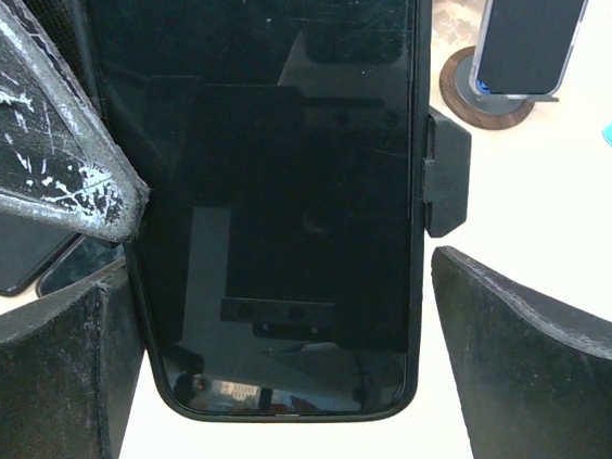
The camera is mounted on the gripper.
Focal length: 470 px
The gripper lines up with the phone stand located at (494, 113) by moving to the right.
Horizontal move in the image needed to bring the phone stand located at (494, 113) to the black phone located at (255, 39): left.
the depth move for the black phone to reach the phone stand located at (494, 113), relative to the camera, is farther
